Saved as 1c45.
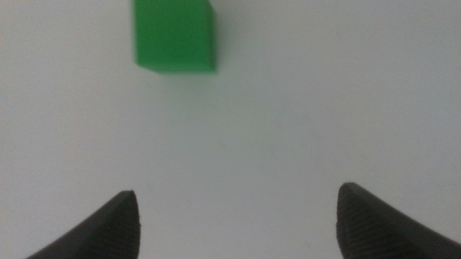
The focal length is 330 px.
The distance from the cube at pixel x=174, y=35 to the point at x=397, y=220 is 0.17 m.
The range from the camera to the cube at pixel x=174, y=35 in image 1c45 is 0.21 m.
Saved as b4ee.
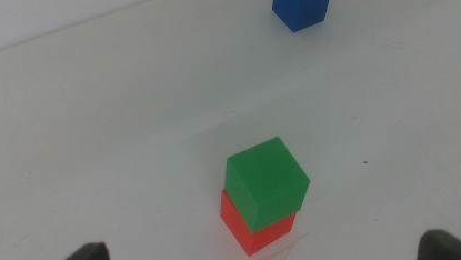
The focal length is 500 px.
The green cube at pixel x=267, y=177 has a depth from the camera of 0.39 m.
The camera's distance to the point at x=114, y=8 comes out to 0.65 m.
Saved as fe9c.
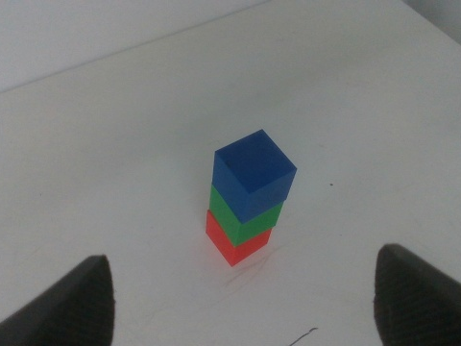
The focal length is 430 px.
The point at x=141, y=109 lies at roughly 0.62 m from the camera.
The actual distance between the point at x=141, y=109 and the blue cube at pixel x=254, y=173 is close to 0.32 m.
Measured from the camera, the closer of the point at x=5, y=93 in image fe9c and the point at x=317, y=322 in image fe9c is the point at x=317, y=322 in image fe9c.
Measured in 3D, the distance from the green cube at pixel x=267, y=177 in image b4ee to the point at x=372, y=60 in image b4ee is 0.34 m.
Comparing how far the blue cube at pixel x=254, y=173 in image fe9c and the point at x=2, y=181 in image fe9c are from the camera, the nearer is the blue cube at pixel x=254, y=173 in image fe9c.
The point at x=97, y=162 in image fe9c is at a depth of 0.56 m.
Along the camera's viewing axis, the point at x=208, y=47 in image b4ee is 0.67 m out.
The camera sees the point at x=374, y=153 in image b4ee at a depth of 0.56 m.
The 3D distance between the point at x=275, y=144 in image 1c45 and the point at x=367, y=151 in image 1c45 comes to 0.07 m.
